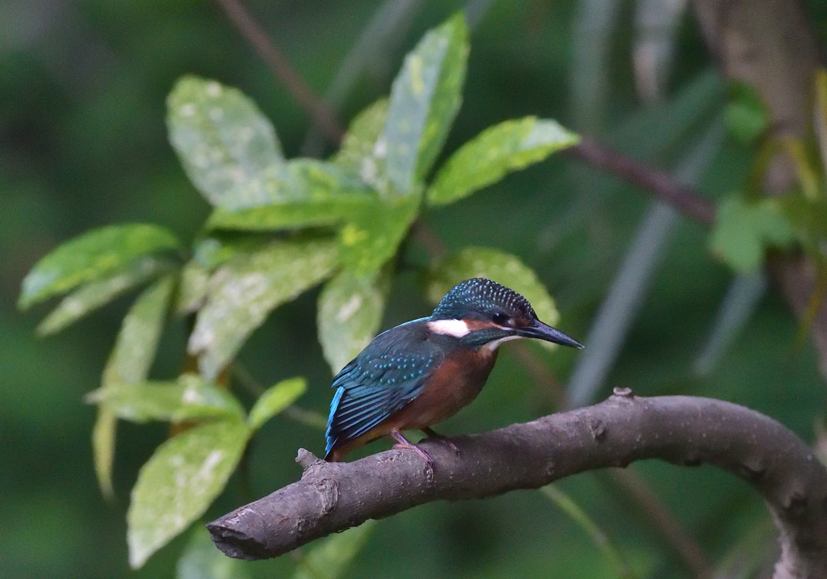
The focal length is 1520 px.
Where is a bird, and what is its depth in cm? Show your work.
Location: (429, 367)
Edge pixels: (325, 449), (526, 300)
Span in pixels = sqrt((526 - 325)^2 + (449 - 300)^2) = 250 px
Physical span ≈ 10.7 cm
Distance = focal length * physical span / span in pixels = 1520 * 10.7 / 250 = 65.1 cm
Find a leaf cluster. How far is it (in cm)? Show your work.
Location: (275, 263)
Edge pixels: (94, 433), (466, 69)
Span in pixels = sqrt((466 - 94)^2 + (433 - 69)^2) = 520 px
Physical span ≈ 27.8 cm
Distance = focal length * physical span / span in pixels = 1520 * 27.8 / 520 = 81.3 cm
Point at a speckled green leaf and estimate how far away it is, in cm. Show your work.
Location: (130, 367)
Edge pixels: (103, 492), (158, 280)
Span in pixels = sqrt((158 - 103)^2 + (492 - 280)^2) = 219 px
Physical span ≈ 12.3 cm
Distance = focal length * physical span / span in pixels = 1520 * 12.3 / 219 = 85.4 cm
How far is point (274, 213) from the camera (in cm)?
79.4
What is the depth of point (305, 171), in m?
0.813
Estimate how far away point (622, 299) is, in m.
1.023
